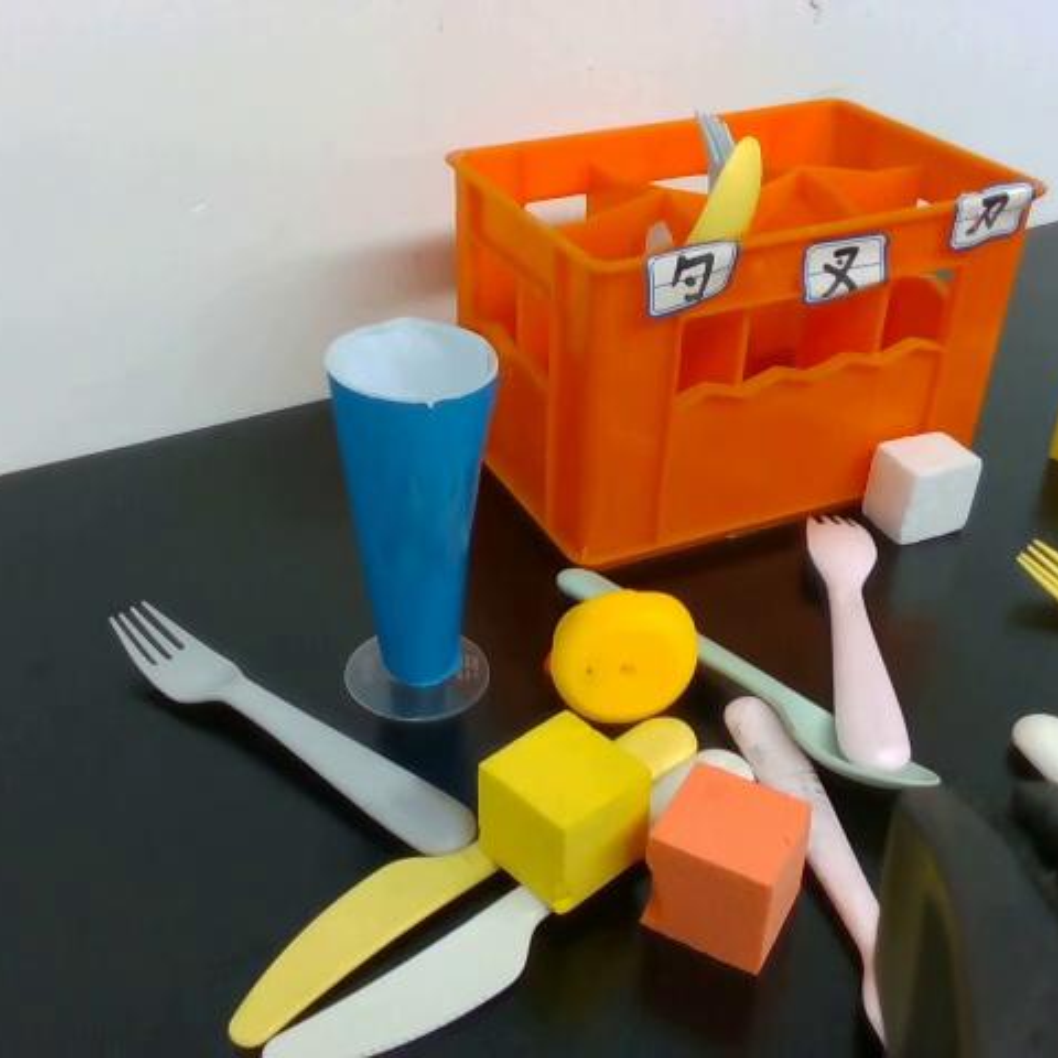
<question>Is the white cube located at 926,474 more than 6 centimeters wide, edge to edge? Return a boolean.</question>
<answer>false</answer>
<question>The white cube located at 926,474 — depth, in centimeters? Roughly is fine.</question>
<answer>53 centimeters</answer>
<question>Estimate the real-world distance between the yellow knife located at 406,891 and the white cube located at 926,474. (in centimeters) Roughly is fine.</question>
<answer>28 centimeters</answer>
